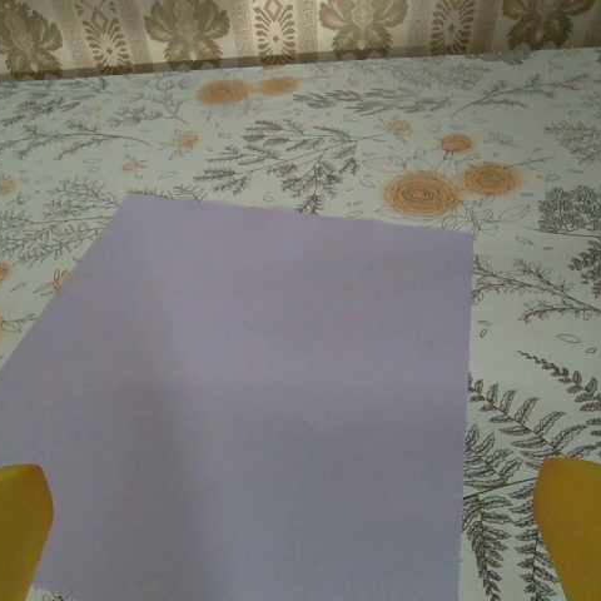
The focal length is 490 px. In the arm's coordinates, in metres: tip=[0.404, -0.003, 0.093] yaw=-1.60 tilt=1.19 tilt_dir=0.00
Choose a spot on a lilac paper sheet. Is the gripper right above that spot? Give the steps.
Lilac paper sheet: pixel (234, 397)
Where the gripper would land: (310, 586)
Gap right in the picture ≈ -0.028 m
Gap up in the picture ≈ 0.068 m
Picture right, in the arm's axes = (cos(yaw), sin(yaw)) = (cos(-1.60), sin(-1.60)) = (-0.029, -1.000)
Picture up, in the arm's axes = (-sin(yaw), cos(yaw)) = (1.000, -0.029)
Move = gap right × picture right + gap up × picture up = -0.028 × (-0.029, -1.000) + 0.068 × (1.000, -0.029) = (0.069, 0.026) m
New position = tip + move = (0.404, -0.003) + (0.069, 0.026) = (0.473, 0.023) m
Distance to move = √(0.069² + 0.026²) = 0.074 m
Lined up (within 0.02 m)? 0.074 ≥ 0.02, so no
